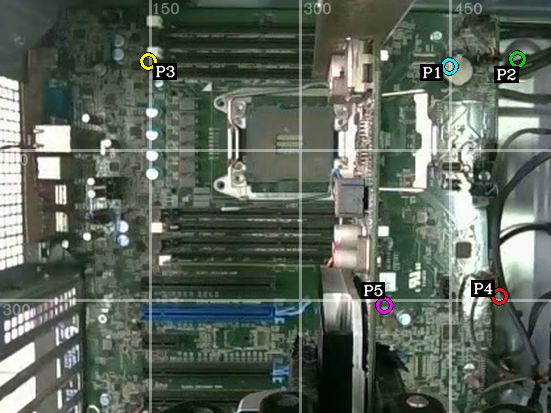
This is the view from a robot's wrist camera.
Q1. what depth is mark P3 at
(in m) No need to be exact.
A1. 0.36 m

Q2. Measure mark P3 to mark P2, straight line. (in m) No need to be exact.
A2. 0.26 m

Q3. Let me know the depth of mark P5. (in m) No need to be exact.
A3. 0.36 m

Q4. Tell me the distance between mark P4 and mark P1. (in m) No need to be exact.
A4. 0.16 m

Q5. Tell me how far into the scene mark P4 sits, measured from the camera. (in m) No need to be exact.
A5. 0.35 m

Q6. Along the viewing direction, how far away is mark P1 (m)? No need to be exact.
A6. 0.34 m

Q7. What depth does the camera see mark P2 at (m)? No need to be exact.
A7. 0.35 m

